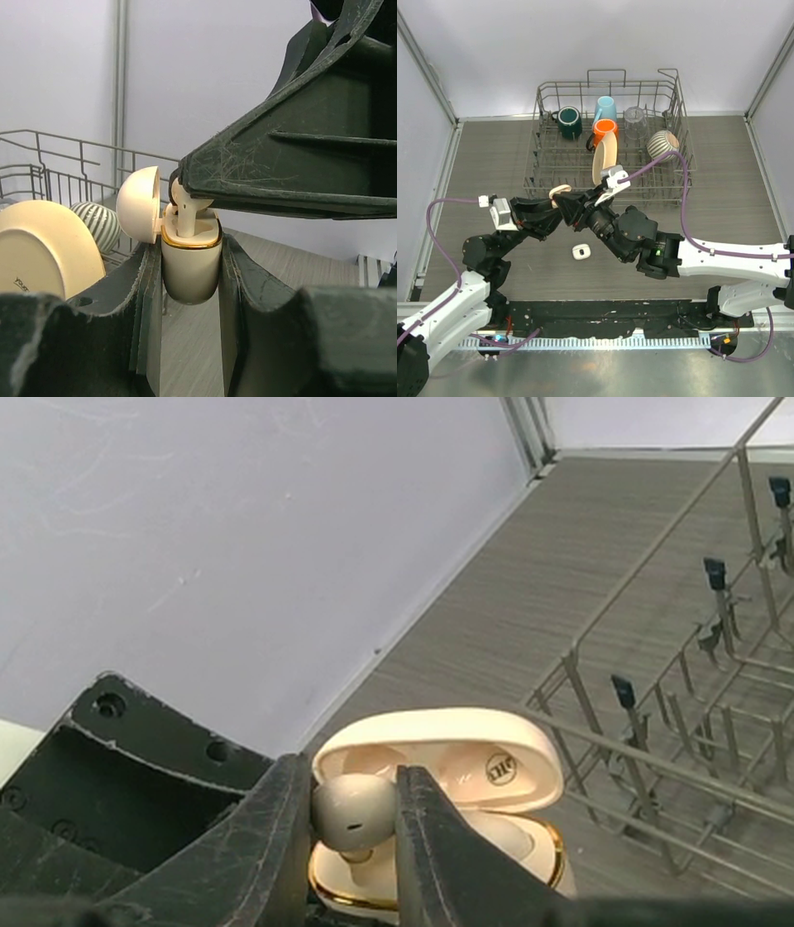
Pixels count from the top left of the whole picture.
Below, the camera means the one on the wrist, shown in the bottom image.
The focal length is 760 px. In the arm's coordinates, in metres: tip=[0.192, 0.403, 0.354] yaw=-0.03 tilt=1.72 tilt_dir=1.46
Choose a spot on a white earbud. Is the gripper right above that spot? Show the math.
White earbud: at (358, 806)
Going straight down, the gripper lands at: (350, 787)
Offset right in the image ≈ 0.001 m
Offset up in the image ≈ -0.006 m
Image right, in the arm's axes = (cos(yaw), sin(yaw)) = (cos(-0.03), sin(-0.03)) = (1.000, -0.030)
Image up, in the arm's axes = (-sin(yaw), cos(yaw)) = (0.030, 1.000)
Move = offset right * image right + offset up * image up = 0.001 * (1.000, -0.030) + (-0.006) * (0.030, 1.000) = (0.001, -0.006) m
Target = tip + move = (0.192, 0.403) + (0.001, -0.006) = (0.193, 0.397) m
Length of the move = sqrt(0.001^2 + (-0.006)^2) = 0.006 m
Lined up (within 0.02 m)? 0.006 < 0.02, so yes
